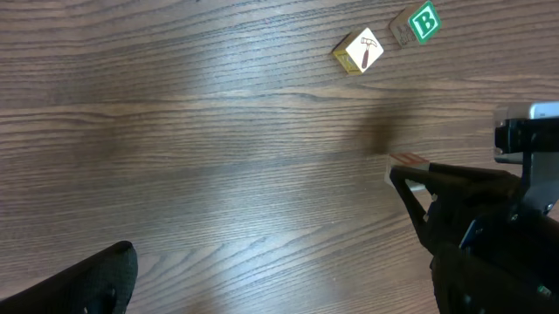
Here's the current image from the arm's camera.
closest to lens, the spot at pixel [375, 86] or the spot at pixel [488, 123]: the spot at pixel [375, 86]
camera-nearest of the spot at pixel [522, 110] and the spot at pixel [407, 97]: the spot at pixel [522, 110]
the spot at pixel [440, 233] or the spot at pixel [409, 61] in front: the spot at pixel [440, 233]
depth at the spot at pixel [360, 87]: 0.31 m
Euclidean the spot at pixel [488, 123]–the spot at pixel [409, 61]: 0.15 m
